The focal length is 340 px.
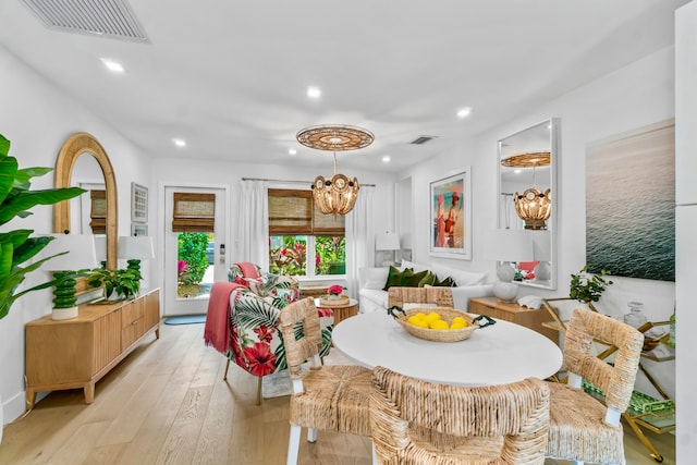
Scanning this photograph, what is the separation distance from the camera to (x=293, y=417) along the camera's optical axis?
1.62 metres

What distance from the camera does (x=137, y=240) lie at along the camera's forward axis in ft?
12.7

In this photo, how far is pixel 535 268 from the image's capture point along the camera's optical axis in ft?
10.6

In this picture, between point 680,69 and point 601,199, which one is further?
point 601,199

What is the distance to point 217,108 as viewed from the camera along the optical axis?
3.30 meters

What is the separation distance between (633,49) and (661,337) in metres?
1.87

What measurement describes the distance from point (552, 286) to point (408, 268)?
7.43 ft

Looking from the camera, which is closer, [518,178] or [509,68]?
[509,68]

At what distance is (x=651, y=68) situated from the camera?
2311 millimetres

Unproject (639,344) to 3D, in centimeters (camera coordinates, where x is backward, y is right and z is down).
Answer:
(-133, 114, 44)

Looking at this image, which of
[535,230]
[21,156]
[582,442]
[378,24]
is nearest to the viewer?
[582,442]

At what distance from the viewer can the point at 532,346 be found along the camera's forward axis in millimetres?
1581

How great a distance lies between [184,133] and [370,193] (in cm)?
325

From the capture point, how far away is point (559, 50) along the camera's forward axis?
7.45 ft

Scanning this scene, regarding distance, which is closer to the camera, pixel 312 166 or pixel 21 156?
pixel 21 156

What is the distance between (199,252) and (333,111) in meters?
3.47

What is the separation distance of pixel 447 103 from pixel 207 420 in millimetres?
3246

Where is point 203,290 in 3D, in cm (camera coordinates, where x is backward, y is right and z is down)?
(-558, -238, 95)

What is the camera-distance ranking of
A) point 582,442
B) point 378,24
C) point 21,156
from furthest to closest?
point 21,156
point 378,24
point 582,442

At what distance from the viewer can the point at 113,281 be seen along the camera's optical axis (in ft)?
10.6

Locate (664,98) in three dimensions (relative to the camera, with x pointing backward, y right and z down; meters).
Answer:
(-2.25, 2.09, -0.88)

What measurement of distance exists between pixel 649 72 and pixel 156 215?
19.3ft

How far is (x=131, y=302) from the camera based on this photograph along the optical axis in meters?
3.33
